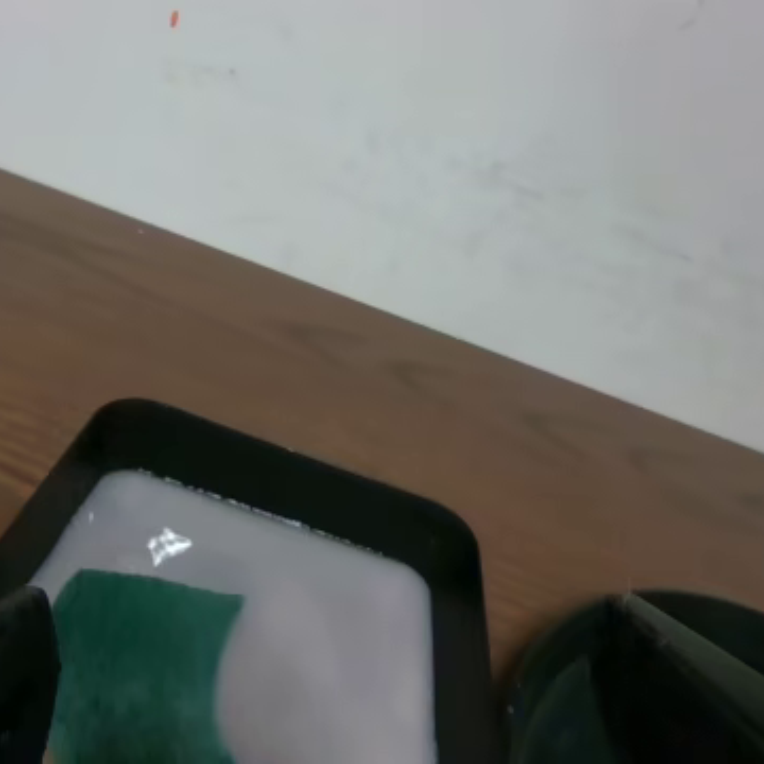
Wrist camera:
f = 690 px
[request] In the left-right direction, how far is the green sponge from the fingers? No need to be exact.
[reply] left: 63 millimetres
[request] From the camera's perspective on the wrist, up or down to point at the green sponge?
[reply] down
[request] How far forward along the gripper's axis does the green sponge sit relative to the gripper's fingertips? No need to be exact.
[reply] around 106 millimetres
